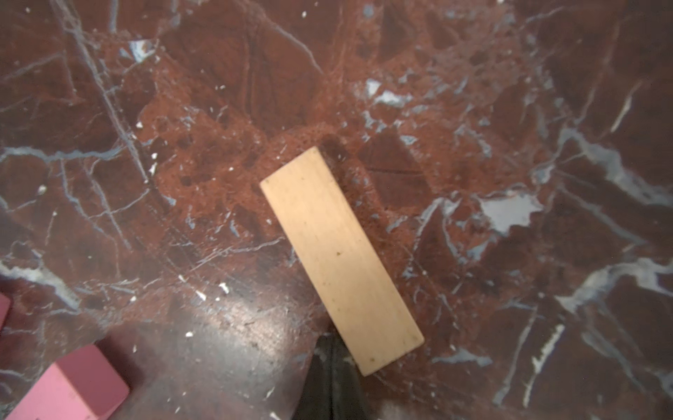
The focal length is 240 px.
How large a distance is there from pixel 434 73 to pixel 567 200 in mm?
68

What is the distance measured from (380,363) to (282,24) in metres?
0.133

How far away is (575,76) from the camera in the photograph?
9.1 centimetres

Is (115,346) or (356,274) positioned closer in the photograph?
(356,274)

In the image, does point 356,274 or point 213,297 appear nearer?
point 356,274

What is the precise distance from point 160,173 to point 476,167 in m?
0.136

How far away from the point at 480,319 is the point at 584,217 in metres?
0.053

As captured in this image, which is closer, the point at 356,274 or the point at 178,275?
the point at 356,274

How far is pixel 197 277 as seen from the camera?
0.347ft

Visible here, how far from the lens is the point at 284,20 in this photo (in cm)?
10.4

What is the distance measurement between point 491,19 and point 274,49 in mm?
89

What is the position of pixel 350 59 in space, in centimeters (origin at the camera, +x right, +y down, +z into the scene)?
(1.0, -6.0, 10.0)

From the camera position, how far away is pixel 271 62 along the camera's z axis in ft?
0.341

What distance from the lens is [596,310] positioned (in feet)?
0.290

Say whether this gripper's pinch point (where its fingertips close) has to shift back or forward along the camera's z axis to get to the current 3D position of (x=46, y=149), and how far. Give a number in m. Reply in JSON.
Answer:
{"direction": "forward", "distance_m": 0.021}

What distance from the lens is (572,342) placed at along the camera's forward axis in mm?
89

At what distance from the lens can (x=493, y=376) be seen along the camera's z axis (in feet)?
0.302

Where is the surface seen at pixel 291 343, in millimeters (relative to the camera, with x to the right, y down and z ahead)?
(-16, 52, 101)

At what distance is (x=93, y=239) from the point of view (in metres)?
0.112

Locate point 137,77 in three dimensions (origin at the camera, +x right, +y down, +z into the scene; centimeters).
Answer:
(-8.9, -5.9, 11.0)

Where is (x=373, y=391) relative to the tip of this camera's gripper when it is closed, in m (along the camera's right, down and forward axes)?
(0.020, 0.018, 0.002)

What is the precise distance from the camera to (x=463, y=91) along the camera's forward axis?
95 mm

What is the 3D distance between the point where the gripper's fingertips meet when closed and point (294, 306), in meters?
0.019

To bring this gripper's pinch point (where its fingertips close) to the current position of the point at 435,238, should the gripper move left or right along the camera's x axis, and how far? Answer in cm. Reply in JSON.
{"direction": "right", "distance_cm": 4.4}

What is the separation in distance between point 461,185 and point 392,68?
0.053m
